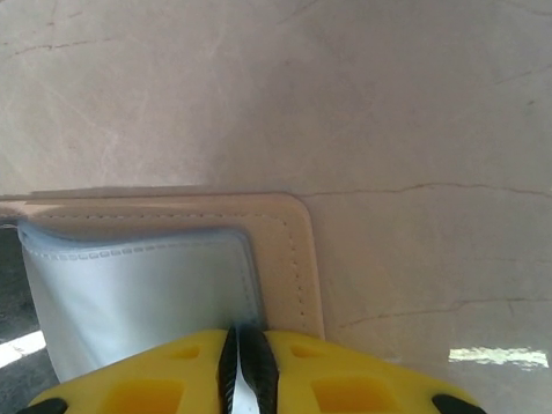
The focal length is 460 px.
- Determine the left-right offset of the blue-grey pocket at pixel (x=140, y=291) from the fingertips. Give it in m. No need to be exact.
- 0.02 m left, more or less.
